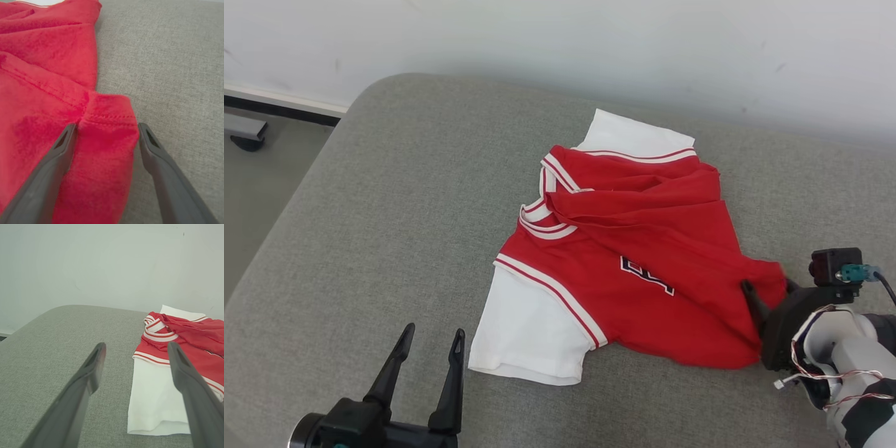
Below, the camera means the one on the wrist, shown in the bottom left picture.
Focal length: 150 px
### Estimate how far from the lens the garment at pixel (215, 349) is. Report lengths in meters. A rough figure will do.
It's 0.26 meters away.

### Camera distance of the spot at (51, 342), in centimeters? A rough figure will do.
The spot at (51, 342) sits about 33 centimeters away.

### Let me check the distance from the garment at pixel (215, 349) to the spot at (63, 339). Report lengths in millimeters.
Looks like 312 millimeters.

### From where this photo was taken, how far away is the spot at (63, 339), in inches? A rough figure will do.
Depth: 13 inches.

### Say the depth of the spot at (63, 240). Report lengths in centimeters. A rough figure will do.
The depth is 60 centimeters.

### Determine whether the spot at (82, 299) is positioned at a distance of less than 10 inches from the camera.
No.

